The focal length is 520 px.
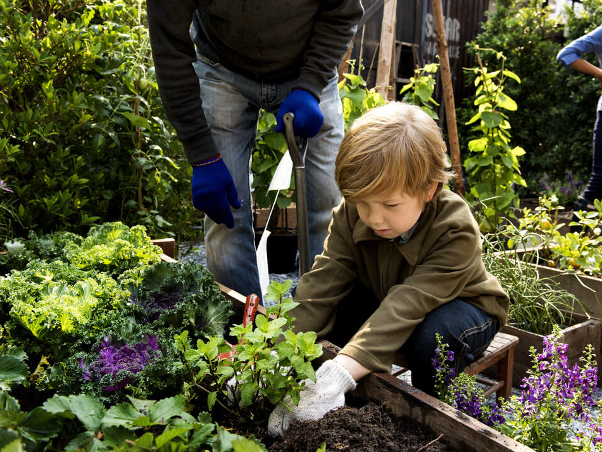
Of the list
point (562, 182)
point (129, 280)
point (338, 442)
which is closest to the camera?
point (338, 442)

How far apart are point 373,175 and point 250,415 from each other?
657 millimetres

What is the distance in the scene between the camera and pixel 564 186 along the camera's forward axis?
627 centimetres

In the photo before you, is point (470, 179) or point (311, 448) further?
point (470, 179)

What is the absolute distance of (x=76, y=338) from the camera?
4.32 feet

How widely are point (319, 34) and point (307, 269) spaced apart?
881 millimetres

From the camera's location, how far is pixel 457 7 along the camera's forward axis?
8.06m

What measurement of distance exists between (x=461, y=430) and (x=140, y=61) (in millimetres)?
2527

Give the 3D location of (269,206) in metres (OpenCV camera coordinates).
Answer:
(-0.23, -0.14, 3.81)

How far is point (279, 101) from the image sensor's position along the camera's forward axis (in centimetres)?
210

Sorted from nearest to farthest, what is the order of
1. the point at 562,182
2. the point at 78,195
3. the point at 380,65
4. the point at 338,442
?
the point at 338,442
the point at 78,195
the point at 380,65
the point at 562,182

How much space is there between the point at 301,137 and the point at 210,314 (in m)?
0.72

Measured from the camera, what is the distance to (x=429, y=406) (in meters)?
1.08

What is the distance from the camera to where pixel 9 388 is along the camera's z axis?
1044mm

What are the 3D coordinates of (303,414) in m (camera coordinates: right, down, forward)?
(0.01, 0.41, 1.13)

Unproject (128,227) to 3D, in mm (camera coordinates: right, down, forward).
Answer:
(-726, 8, 2193)

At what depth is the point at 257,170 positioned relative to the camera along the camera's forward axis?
369 centimetres

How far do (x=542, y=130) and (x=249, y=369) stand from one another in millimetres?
7349

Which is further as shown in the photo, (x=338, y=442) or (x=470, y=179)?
(x=470, y=179)

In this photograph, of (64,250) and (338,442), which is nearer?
(338,442)

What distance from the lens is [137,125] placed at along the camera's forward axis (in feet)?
8.70

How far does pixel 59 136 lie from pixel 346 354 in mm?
1944

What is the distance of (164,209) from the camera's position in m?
3.32
